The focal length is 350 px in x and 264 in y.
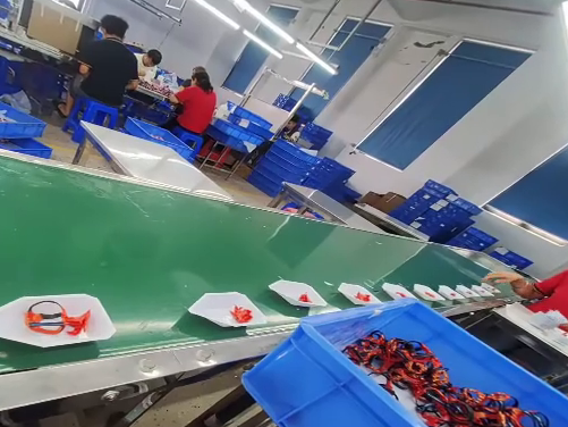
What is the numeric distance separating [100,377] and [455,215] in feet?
26.514

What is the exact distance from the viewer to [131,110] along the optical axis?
170.67 inches

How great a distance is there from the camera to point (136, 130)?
2.910m

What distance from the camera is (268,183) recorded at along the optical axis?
5179 mm

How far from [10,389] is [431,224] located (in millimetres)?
7537

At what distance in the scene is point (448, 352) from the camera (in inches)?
24.57

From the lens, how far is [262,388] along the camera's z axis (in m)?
0.368

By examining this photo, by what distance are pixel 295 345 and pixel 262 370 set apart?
67 millimetres

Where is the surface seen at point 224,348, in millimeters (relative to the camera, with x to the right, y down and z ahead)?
(-84, 266, 491)

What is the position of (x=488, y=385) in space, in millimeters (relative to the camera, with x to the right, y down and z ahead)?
(311, 352, 578)

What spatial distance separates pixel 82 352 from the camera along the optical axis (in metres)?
0.321

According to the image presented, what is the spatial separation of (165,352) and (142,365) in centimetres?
3.8

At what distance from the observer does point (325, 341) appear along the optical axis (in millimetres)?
338

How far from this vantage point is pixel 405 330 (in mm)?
661

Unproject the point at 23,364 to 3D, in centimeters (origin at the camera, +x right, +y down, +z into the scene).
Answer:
(-24.8, 18.7, 26.5)

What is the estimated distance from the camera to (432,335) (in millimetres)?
646

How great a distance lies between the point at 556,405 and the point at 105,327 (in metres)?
0.647
